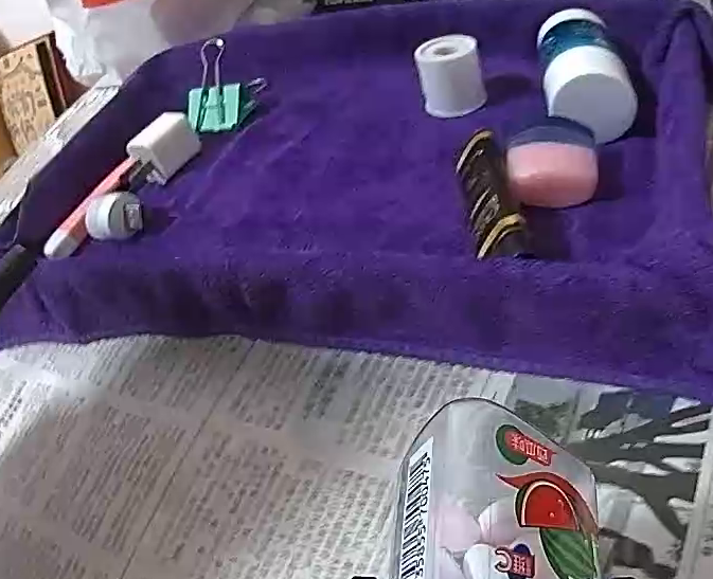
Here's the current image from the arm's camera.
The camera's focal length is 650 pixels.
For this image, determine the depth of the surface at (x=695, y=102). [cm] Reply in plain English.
Seen from the camera, the surface at (x=695, y=102) lies at a depth of 21.5 cm.

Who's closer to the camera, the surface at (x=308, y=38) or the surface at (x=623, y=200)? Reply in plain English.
From the camera's viewpoint, the closer of the surface at (x=308, y=38) and the surface at (x=623, y=200) is the surface at (x=623, y=200).

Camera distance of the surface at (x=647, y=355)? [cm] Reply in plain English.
In this image, the depth of the surface at (x=647, y=355) is roughly 16.6 cm.

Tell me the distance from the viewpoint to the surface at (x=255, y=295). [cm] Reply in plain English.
The estimated depth of the surface at (x=255, y=295) from the camera is 21.7 cm.

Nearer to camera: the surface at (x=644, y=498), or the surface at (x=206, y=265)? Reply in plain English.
Between the surface at (x=206, y=265) and the surface at (x=644, y=498), the nearer to the camera turns out to be the surface at (x=644, y=498).

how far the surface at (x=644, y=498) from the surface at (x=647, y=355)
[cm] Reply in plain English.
distance from the surface at (x=644, y=498) to the surface at (x=647, y=355) is roughly 4.0 cm

